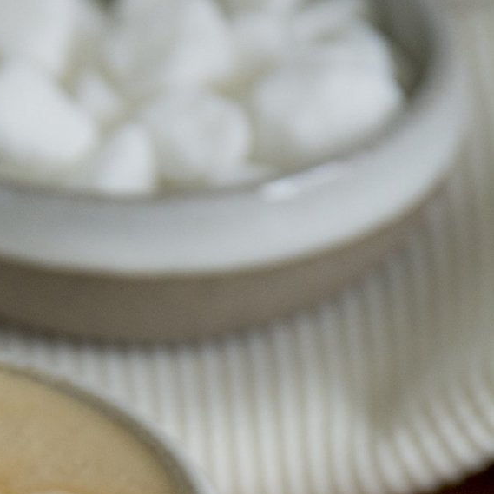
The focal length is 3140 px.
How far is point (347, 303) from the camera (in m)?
0.639
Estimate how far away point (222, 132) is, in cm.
61.4
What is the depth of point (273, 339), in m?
0.632
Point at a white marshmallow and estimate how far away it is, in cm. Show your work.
Location: (320, 109)
Opposite edges: (256, 128), (398, 84)
Size in the image = √((398 - 256)² + (128 - 84)²) = 149 px
Real size ≈ 2.9 cm
Depth = focal length × real size / size in the image = 3140 × 2.9 / 149 = 61.1 cm
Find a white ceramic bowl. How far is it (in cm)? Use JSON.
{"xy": [142, 233], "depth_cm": 60.1}
